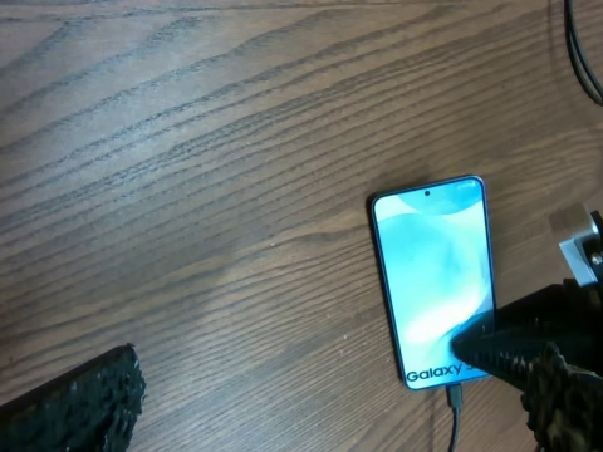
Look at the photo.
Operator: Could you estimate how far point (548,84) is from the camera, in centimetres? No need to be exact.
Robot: 35
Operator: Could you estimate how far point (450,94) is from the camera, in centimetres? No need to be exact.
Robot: 29
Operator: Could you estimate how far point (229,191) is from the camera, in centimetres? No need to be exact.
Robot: 22
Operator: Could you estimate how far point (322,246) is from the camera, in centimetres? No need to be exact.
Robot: 26
